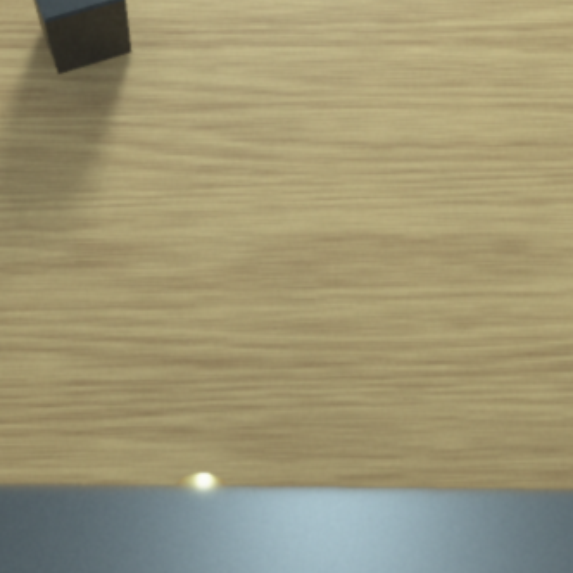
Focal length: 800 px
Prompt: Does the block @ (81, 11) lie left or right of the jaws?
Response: Left, as far as I can tell.

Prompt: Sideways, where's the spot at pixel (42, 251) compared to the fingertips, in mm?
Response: Just about 87mm to the left.

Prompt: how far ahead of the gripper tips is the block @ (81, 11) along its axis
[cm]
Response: It's 21.5cm.

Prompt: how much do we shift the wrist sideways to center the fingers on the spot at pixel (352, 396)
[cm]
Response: I'd say 3.5cm to the right.

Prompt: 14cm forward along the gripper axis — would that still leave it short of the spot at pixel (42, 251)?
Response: yes

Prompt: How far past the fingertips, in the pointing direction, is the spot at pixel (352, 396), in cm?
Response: 13.1cm.

